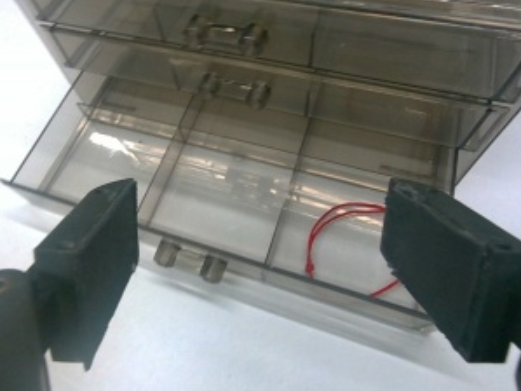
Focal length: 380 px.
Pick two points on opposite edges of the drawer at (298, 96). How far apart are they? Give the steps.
Actual size ~ 21.7 cm
Edge pixels: (64, 56), (488, 129)
Size in the image = sqrt((488 - 64)**2 + (129 - 56)**2) = 430 px
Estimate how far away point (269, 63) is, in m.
0.17
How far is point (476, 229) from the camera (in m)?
0.07
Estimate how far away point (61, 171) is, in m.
0.24
